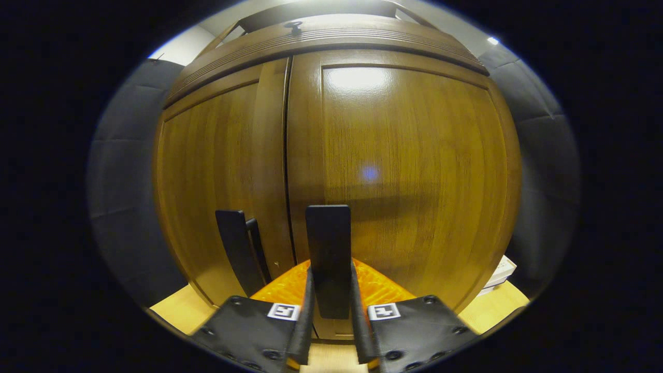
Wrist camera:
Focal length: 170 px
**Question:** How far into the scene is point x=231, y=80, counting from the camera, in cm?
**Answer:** 13.4 cm

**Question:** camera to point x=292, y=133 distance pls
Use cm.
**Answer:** 13.3 cm

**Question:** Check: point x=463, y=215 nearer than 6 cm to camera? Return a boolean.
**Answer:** false

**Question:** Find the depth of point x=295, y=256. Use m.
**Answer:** 0.145 m

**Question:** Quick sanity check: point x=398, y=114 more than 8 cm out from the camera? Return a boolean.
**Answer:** true

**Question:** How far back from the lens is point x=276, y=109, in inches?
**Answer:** 5.1 in

